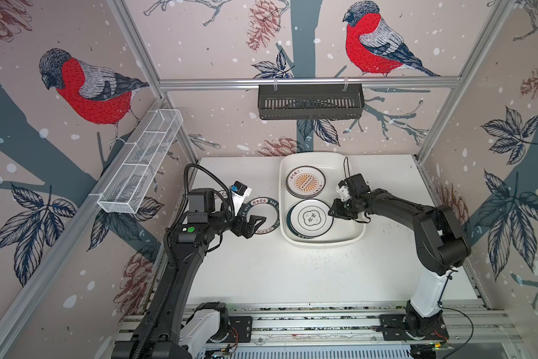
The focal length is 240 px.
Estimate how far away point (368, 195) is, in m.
0.732
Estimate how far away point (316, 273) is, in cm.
86.9
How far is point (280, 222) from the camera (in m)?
0.896
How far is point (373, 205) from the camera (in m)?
0.697
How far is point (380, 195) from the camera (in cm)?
70.6
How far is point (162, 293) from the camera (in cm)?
43.3
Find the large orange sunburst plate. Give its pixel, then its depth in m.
(303, 182), 1.105 m
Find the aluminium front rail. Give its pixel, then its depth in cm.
(322, 320), 77.9 cm
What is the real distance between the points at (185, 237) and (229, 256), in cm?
41.9
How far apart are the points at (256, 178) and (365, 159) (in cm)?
58.4
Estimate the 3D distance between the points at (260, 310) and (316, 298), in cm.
19.4
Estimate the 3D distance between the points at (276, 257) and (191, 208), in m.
0.436
